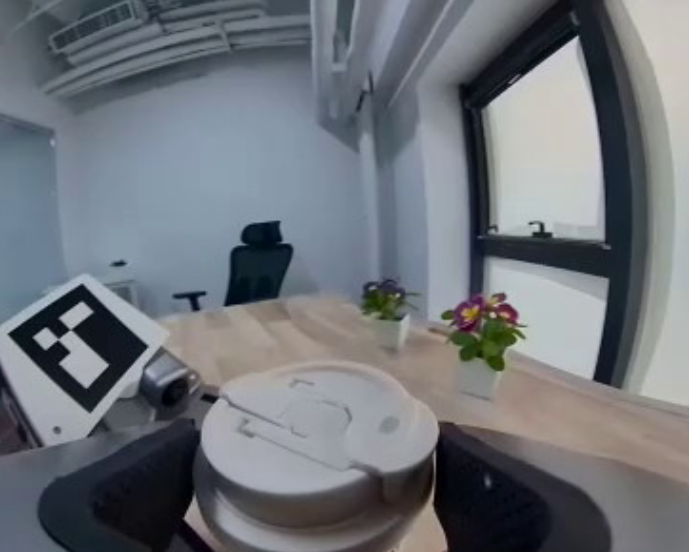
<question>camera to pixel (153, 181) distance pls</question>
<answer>Somewhere near 233.7 cm.</answer>
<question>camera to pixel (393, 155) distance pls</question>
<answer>Somewhere near 214.7 cm.</answer>
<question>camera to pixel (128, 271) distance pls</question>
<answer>Somewhere near 240.6 cm.</answer>
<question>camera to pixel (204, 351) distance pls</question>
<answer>Somewhere near 63.0 cm.</answer>
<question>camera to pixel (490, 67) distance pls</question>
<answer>Somewhere near 118.2 cm.</answer>
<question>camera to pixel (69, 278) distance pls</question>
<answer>Somewhere near 230.1 cm.</answer>
